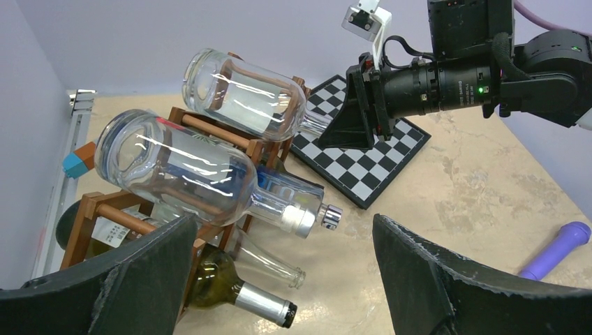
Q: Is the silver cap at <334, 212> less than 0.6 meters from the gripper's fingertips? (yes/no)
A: yes
